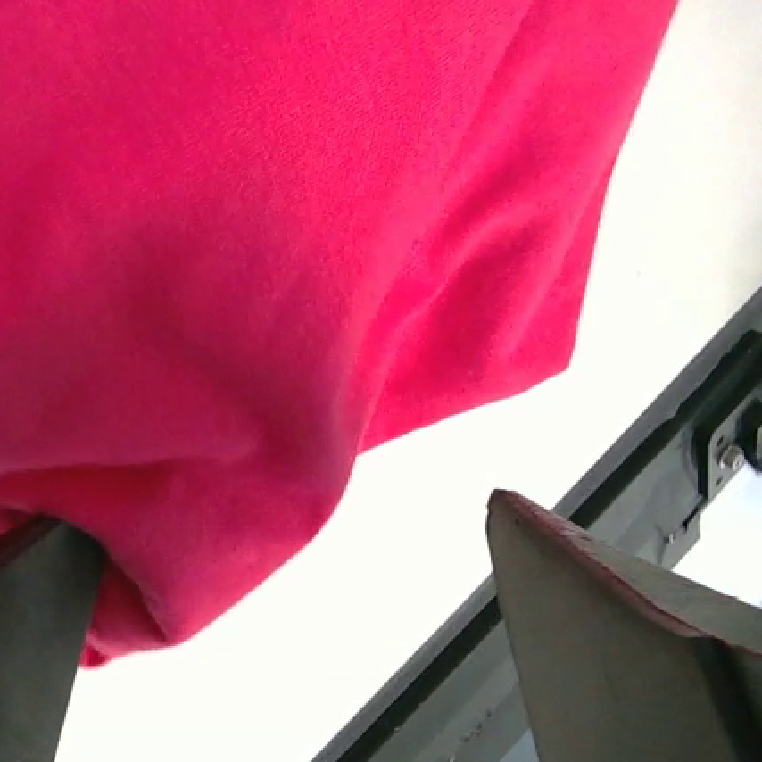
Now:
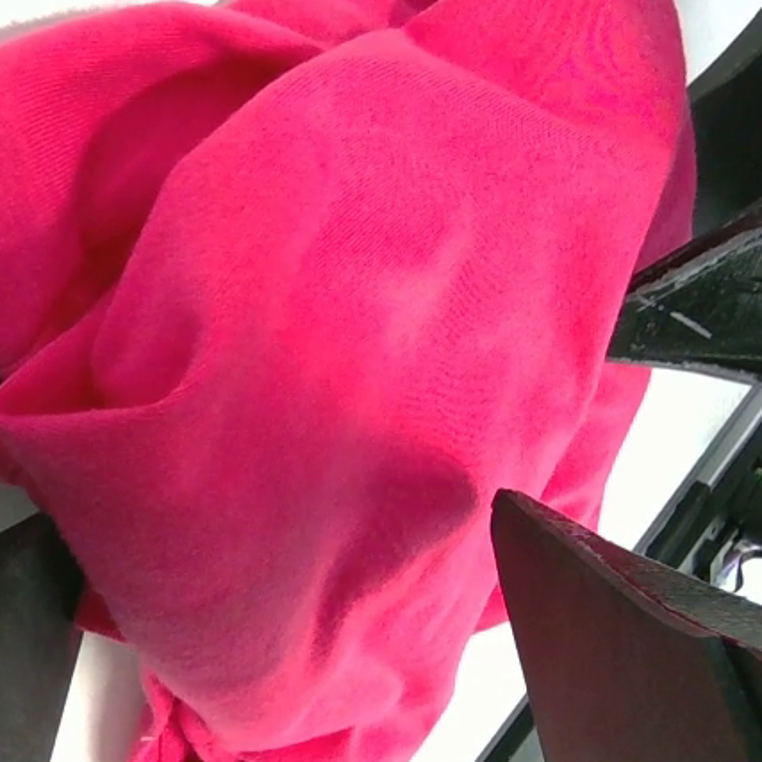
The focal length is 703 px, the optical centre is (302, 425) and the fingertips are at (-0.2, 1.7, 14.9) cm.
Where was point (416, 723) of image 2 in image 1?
[289, 507]
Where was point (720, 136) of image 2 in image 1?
out of view
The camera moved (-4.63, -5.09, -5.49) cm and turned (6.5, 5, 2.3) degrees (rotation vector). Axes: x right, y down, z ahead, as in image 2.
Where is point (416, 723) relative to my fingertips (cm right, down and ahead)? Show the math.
Same point in image 1: (289, 507)
Lens distortion: small
With the camera's turn undone = (289, 507) rotated by (-6.5, -5, -2.3) degrees = (231, 592)
Shift in x = 231 - 416 = -185 px
Pixels from centre = 231 - 302 = -71 px
Depth = (focal length * move right - pixels from centre * move ahead) / shift = (703 * (-4.63) - (-71) * (-5.49)) / (-185) = (-3254.89 - 389.79) / (-185) = -3644.68 / (-185) = 19.7 cm
Right of the camera = (x - centre x) * depth / focal length = (416 - 302) * 19.7 / 703 = 3.2 cm
Down from the camera = (y - centre y) * depth / focal length = (723 - 425) * 19.7 / 703 = 8.4 cm
Offset = (right, down, depth) - fingertips = (3.2, 8.4, 19.7) - (-0.2, 1.7, 14.9) = (3.4, 6.7, 4.8) cm
Between the fingers? no
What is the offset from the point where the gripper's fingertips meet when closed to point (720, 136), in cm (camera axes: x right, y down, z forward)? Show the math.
Same point in image 1: out of view, so can't triangulate
Depth by eye ≈ 19.8 cm
Right of the camera ≈ 11.9 cm
Down from the camera ≈ -8.3 cm
Offset = (right, down, depth) - fingertips = (11.9, -8.3, 19.8) - (-0.2, 1.7, 14.9) = (12.1, -10.0, 4.9) cm
Between the fingers? no
